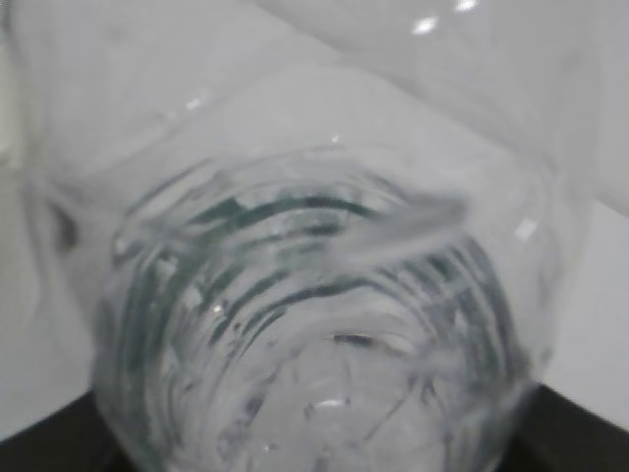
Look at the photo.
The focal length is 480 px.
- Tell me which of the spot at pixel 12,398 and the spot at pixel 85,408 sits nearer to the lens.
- The spot at pixel 85,408.
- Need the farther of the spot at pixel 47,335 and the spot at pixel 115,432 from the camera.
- The spot at pixel 47,335.
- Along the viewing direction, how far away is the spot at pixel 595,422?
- 7.0 centimeters.
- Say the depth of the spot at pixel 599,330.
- 35.8 centimeters.
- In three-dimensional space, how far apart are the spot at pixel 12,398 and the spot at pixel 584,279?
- 39.7 centimeters.
